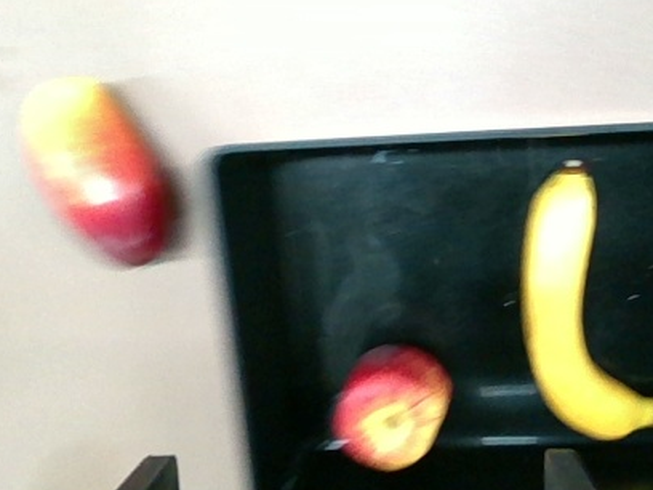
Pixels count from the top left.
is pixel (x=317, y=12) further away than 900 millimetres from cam No.
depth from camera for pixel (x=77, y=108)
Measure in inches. The depth is 15.1 inches.
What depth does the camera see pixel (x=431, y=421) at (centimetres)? Somewhere near 37.5 centimetres.
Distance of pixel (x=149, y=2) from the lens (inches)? Depth: 15.7 inches.
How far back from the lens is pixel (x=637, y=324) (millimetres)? I'd say 394 millimetres.
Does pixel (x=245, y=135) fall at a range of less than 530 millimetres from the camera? Yes.
